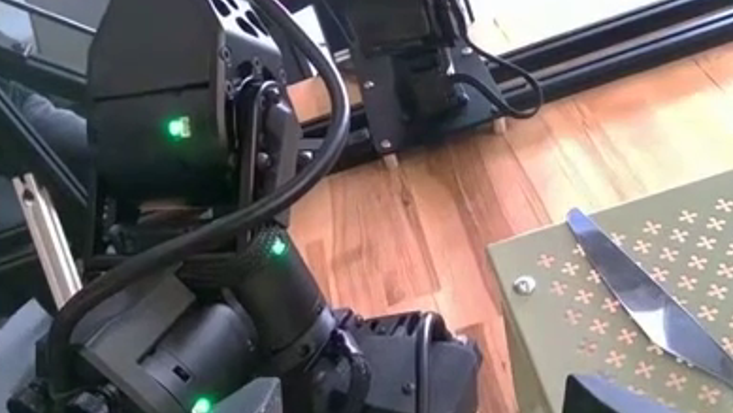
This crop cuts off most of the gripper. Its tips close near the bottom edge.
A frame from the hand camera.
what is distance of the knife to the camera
23.6 cm
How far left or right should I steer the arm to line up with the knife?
right by 10.0 cm
